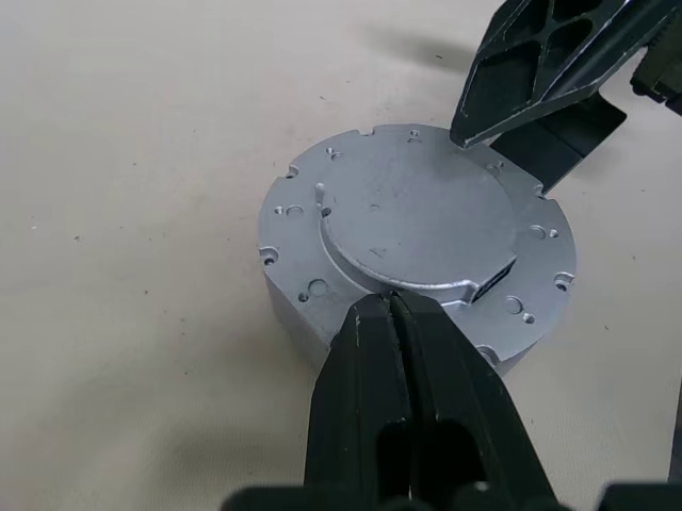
the housing at x=416, y=240 depth value = 11.1 cm
the spot at pixel x=214, y=287 depth value = 13.3 cm
the spot at pixel x=100, y=379 depth value = 11.4 cm
